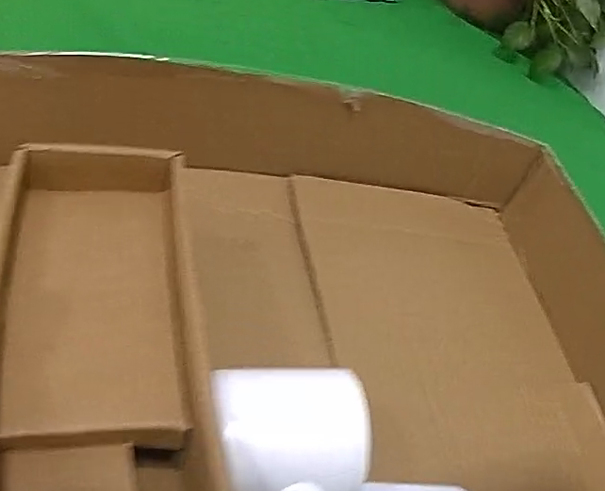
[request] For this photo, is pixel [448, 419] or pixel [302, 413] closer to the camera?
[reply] pixel [302, 413]
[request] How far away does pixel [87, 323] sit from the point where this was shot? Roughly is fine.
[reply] approx. 21 cm
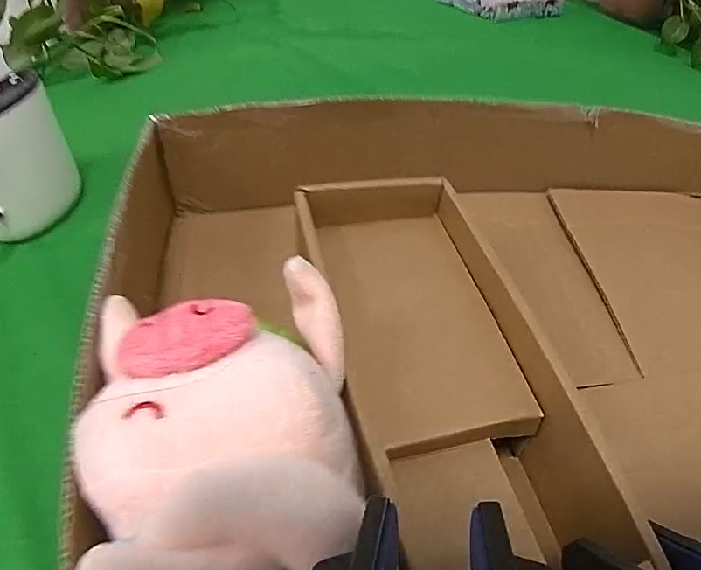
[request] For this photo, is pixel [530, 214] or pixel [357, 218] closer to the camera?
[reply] pixel [357, 218]
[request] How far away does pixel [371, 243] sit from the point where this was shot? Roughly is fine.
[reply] approx. 26 cm
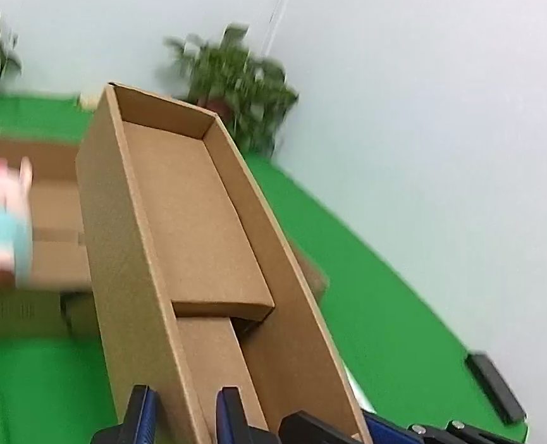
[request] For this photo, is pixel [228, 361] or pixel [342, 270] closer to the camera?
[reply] pixel [228, 361]
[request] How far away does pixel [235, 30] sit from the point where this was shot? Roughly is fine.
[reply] approx. 125 cm
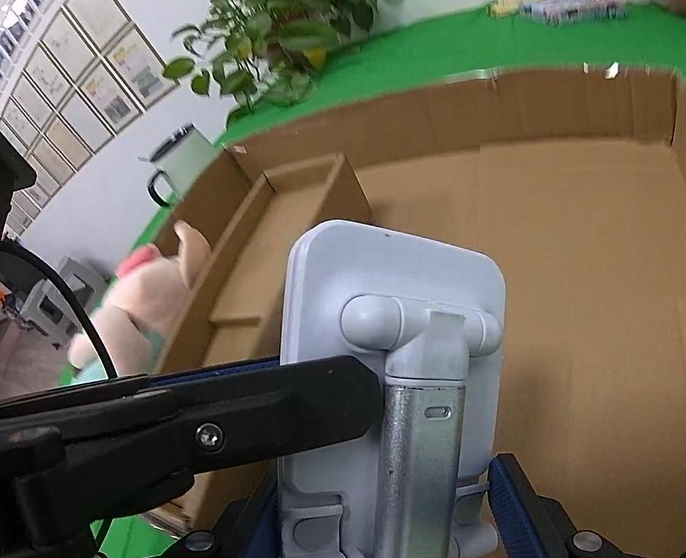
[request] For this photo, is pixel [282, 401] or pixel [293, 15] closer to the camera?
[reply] pixel [282, 401]
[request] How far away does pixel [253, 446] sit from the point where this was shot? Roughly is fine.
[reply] approx. 7 cm
